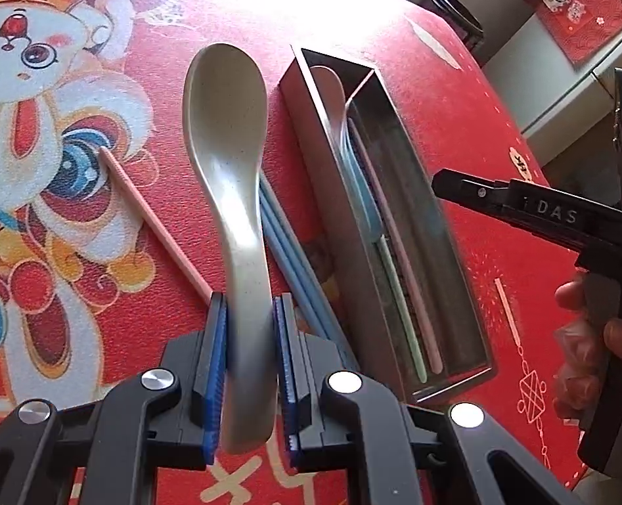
Measured from the camera, the farther of pixel x=230, y=37 and the beige spoon at x=229, y=130 is pixel x=230, y=37.
Straight-line distance, the beige spoon at x=229, y=130 to pixel x=330, y=100: 0.187 m.
Of pixel x=330, y=100 and pixel x=572, y=73, the one farther from the camera is pixel x=572, y=73.
The segment joining pixel x=461, y=324 and pixel x=572, y=73 has a length of 1.727 m.
